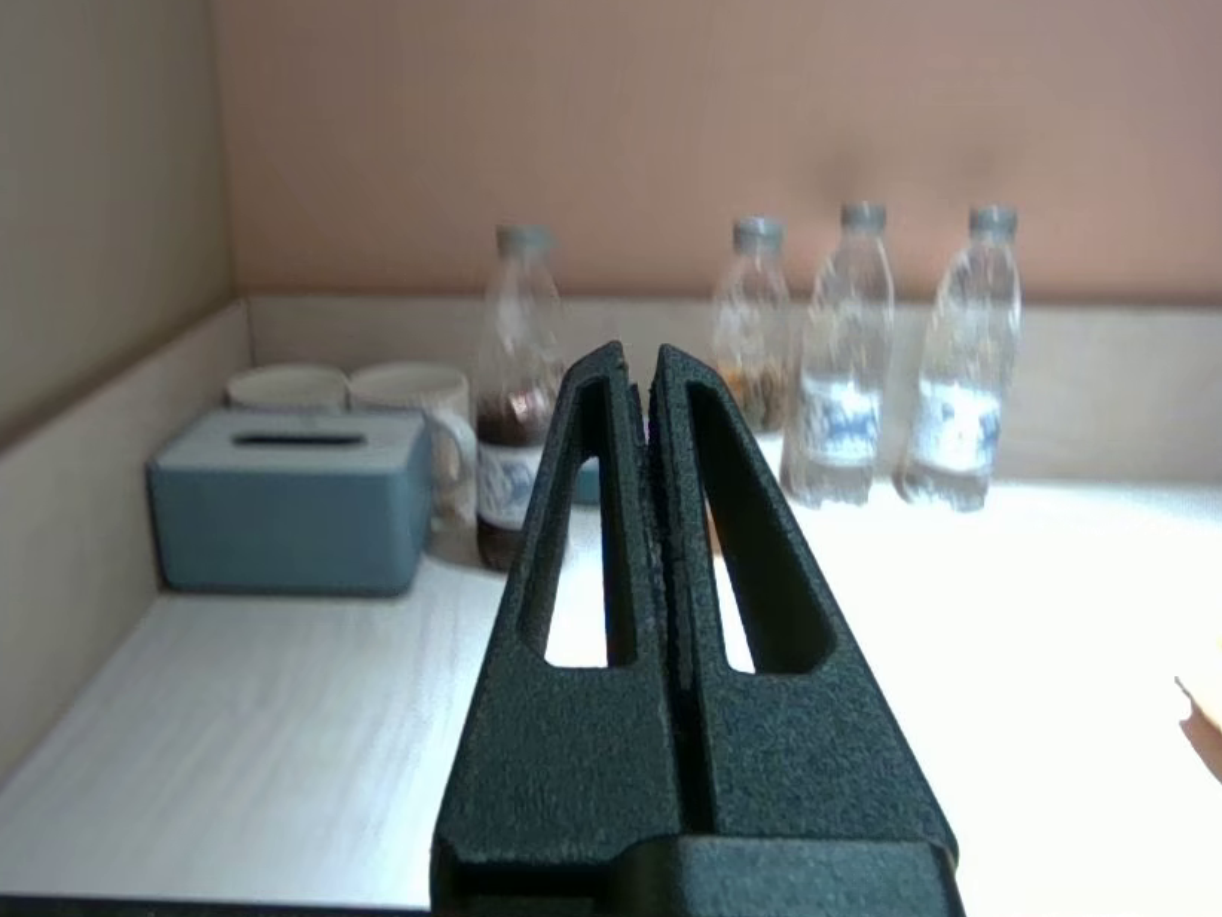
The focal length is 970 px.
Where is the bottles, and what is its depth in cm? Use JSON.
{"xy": [864, 357], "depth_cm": 72.1}
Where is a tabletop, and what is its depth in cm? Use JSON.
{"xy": [298, 745], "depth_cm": 48.9}
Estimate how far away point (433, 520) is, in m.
0.716
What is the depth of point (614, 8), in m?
0.700
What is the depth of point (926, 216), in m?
0.749
